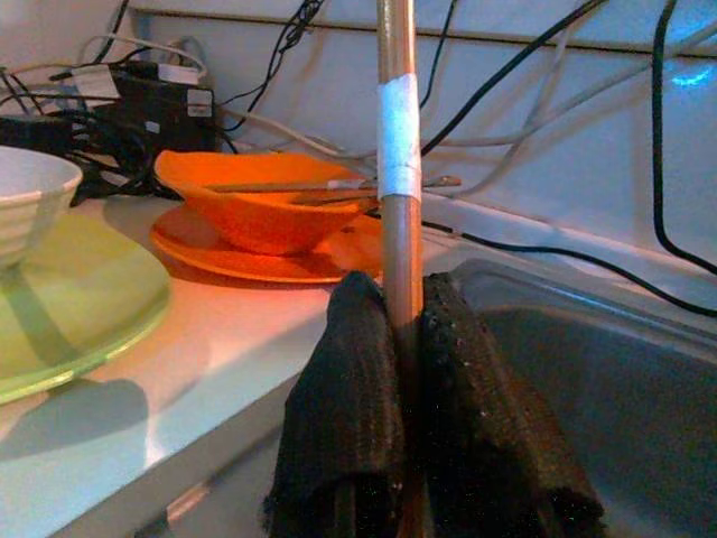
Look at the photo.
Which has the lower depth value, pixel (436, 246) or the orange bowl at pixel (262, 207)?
The orange bowl at pixel (262, 207).
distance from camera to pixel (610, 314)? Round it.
35cm.
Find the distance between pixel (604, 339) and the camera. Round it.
34cm.
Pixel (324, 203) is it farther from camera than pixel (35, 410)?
Yep.
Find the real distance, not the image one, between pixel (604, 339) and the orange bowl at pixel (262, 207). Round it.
27cm.
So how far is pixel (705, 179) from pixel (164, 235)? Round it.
42cm.
